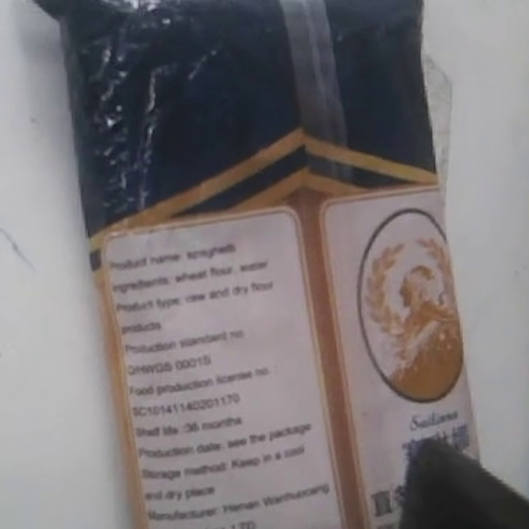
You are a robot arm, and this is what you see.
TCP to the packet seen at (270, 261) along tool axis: 0.044 m
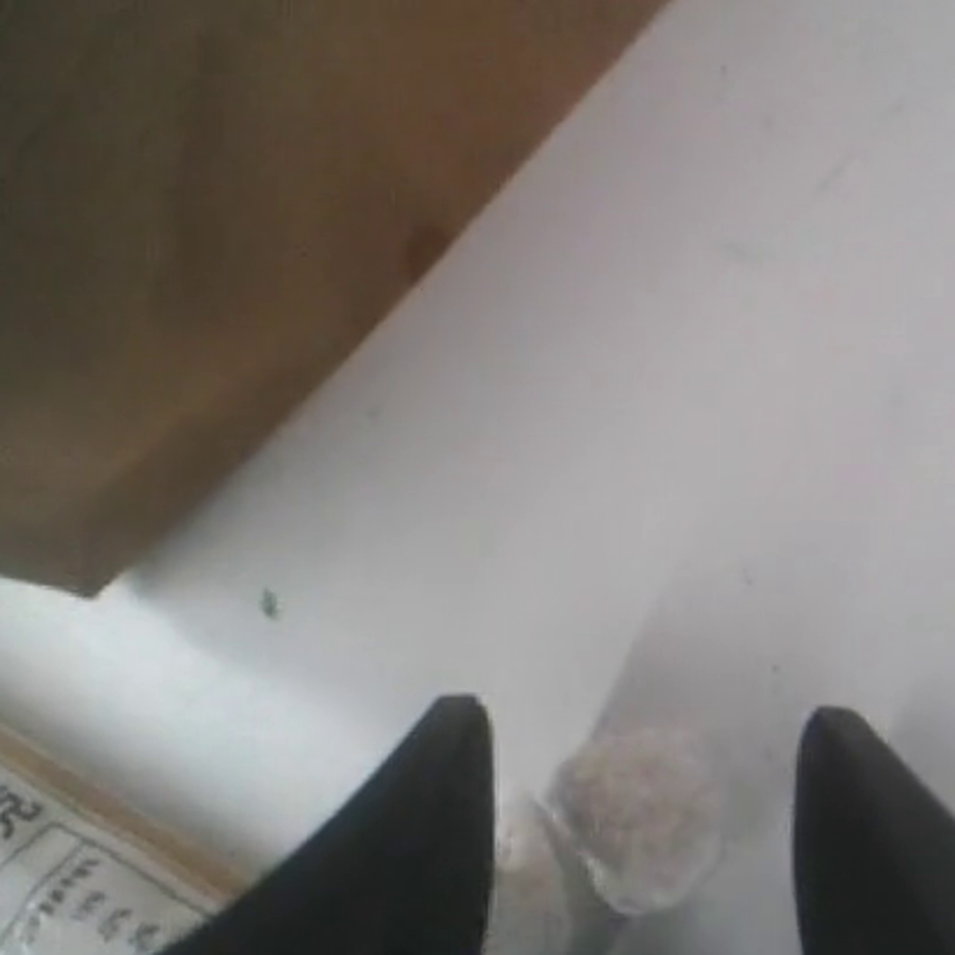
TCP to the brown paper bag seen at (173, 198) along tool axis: 0.012 m
